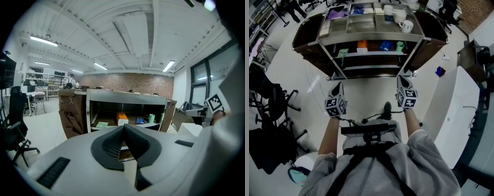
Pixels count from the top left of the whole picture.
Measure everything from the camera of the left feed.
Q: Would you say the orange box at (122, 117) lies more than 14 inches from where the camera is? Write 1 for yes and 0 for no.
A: 1
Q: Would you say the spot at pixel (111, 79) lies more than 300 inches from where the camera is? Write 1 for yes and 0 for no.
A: 0
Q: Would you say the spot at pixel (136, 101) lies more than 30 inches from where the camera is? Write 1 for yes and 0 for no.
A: 0
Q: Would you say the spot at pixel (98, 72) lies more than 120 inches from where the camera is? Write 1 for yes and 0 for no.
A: 1
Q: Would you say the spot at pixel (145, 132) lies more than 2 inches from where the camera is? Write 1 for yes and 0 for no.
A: 1
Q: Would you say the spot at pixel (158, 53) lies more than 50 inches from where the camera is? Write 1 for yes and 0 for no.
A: 1
